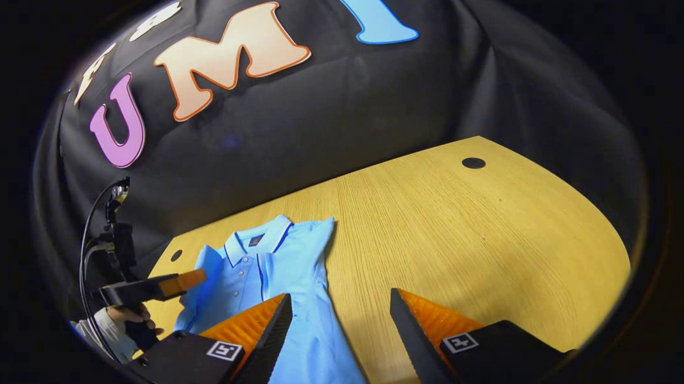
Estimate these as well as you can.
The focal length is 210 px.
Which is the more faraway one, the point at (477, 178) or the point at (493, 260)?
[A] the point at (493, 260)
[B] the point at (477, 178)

[B] the point at (477, 178)

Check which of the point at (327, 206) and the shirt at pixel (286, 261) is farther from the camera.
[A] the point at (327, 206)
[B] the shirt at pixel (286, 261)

[A] the point at (327, 206)

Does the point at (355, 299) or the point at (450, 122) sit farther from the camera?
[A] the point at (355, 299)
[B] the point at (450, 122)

[B] the point at (450, 122)

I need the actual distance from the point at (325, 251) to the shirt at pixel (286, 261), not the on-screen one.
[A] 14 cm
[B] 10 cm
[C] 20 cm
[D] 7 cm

[D] 7 cm

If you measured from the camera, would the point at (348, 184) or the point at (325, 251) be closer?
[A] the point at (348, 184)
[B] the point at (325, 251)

[B] the point at (325, 251)

